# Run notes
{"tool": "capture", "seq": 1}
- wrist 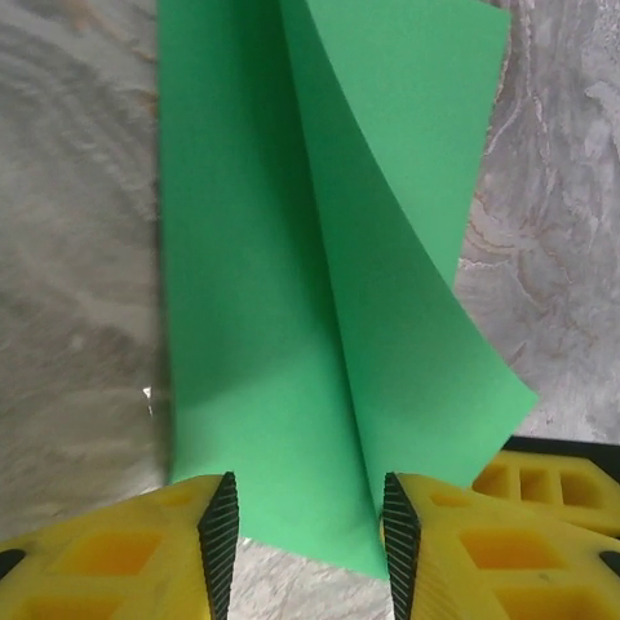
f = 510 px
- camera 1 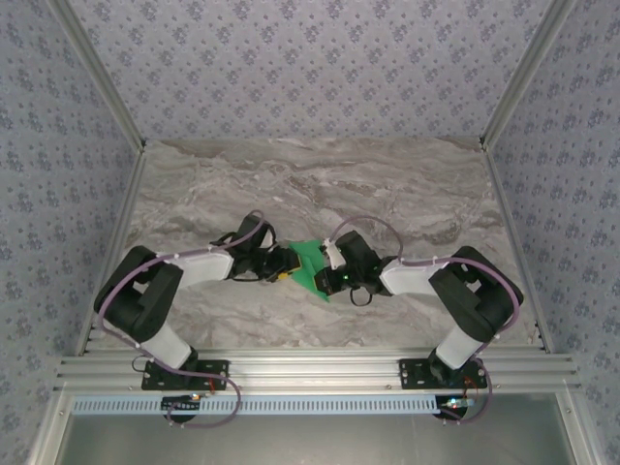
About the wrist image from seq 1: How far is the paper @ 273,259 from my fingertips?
4.6 centimeters

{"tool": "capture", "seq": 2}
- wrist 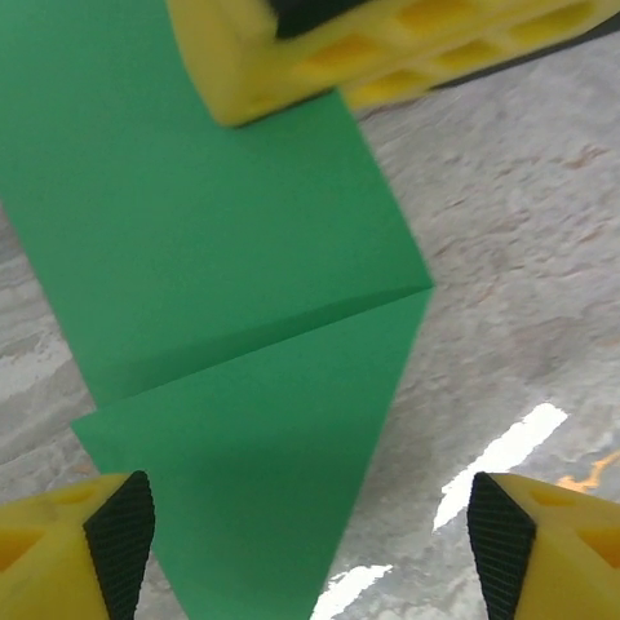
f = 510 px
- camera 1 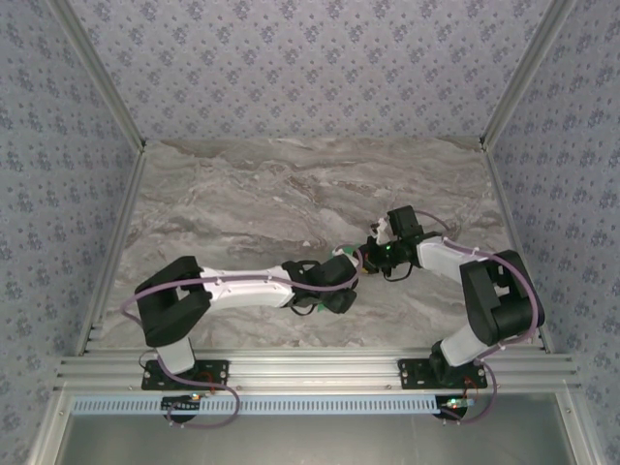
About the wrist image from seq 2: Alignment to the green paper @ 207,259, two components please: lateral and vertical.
left by 2.1 centimeters; up by 3.7 centimeters

